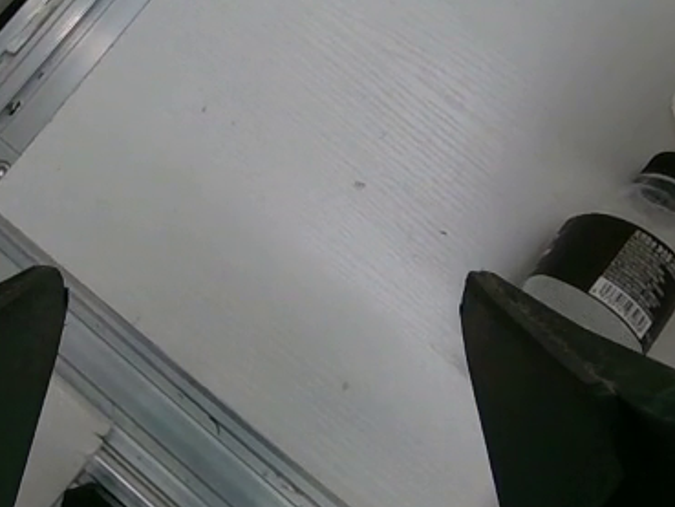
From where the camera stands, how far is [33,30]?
0.40 metres

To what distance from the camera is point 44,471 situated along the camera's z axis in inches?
14.47

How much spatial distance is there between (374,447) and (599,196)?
0.17 m

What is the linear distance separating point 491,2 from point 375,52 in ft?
0.22

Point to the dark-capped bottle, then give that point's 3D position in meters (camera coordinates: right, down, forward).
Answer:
(619,253), at (0.123, -0.001, 0.323)

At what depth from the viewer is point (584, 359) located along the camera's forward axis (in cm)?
9.9

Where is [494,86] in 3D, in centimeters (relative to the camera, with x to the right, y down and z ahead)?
(8.4, -8.9, 38.5)

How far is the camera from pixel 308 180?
1.253 feet

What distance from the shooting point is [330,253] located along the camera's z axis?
1.249 ft

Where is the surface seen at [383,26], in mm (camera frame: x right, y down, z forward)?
(25, -124, 386)

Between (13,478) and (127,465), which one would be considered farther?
(127,465)

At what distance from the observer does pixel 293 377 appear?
0.38 metres

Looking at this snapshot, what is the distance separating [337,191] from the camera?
1.253 feet

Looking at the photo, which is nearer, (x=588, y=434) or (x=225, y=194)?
(x=588, y=434)

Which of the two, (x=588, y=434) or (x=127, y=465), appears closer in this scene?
(x=588, y=434)

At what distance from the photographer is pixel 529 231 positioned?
38.2 cm

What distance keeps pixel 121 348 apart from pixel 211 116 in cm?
13.4

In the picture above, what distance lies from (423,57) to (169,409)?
0.23 metres
